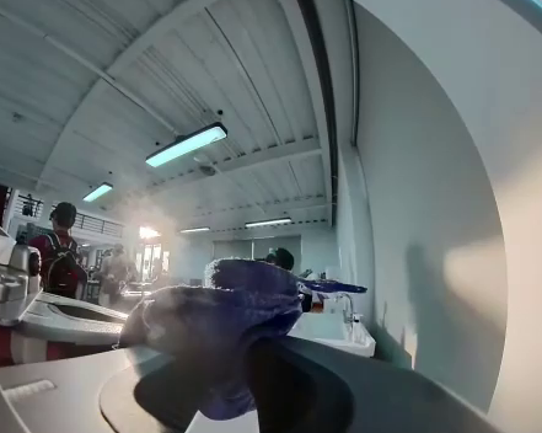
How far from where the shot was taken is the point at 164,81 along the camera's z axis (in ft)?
4.807

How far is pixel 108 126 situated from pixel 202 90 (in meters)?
1.348

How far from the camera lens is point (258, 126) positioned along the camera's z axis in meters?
2.250

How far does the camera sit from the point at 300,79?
1.675 metres

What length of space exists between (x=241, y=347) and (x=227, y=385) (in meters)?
0.027

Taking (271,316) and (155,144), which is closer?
(271,316)

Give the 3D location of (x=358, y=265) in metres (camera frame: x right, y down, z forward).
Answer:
(0.815, 0.425, 1.650)

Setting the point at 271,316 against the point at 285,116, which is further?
the point at 285,116

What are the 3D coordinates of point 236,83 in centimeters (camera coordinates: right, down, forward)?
(-28.7, -133.0, 165.8)

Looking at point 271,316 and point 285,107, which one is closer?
point 271,316

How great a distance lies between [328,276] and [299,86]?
2450mm

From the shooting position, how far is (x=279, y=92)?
1817 mm

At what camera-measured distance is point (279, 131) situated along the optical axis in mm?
2351

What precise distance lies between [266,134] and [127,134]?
1.871 m

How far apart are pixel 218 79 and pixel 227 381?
6.993 ft

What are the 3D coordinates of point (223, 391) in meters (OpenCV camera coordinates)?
(-0.022, 0.095, 0.073)

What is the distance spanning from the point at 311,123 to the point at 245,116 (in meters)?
0.805

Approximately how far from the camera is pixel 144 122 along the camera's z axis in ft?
6.153

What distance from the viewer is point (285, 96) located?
186.8 centimetres

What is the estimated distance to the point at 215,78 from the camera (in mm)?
1569

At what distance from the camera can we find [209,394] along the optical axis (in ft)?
0.231
